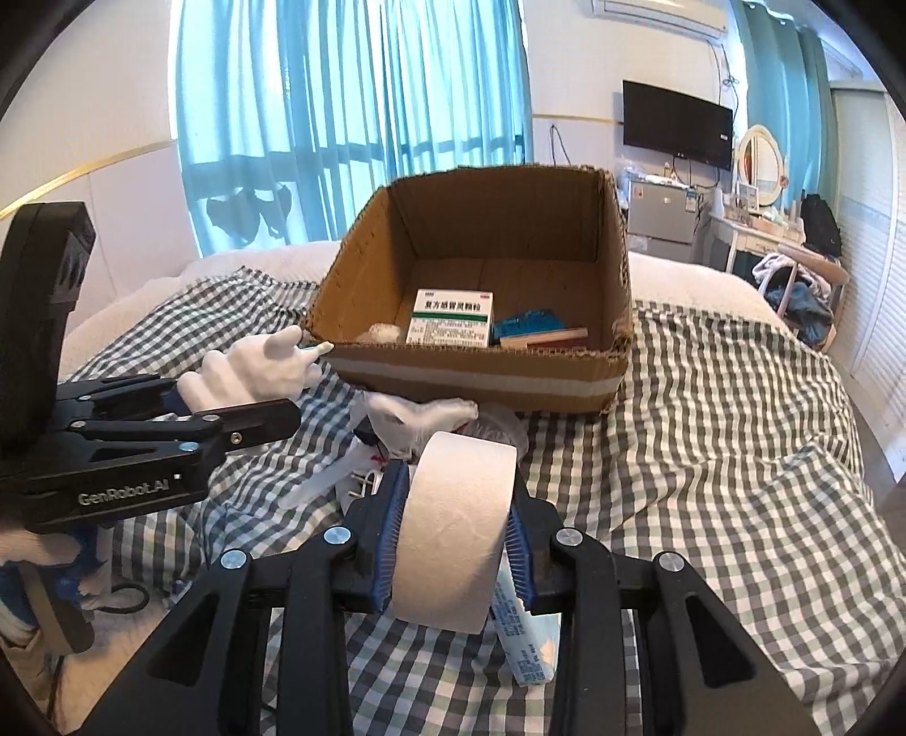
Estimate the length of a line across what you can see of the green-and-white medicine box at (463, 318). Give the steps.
True size ≈ 7.4 cm
Edges: (412, 315), (492, 320)
Size in the image = sqrt((492 - 412)^2 + (320 - 315)^2) = 80 px
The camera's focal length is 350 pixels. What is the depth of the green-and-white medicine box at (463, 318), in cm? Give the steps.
Distance = focal length * true size / size in the image = 350 * 7.4 / 80 = 32.4 cm
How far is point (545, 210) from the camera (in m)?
0.353
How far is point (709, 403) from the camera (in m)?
0.296
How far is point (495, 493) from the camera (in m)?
0.098
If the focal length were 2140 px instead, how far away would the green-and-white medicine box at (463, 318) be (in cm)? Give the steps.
Distance = focal length * true size / size in the image = 2140 * 7.4 / 80 = 197.9 cm
